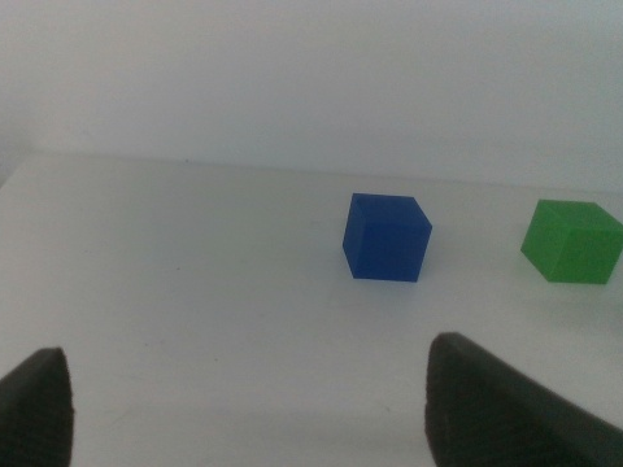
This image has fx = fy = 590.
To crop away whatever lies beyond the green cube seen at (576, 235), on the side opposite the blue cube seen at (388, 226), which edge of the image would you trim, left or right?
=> right
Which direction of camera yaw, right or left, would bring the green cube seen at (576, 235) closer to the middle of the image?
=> right
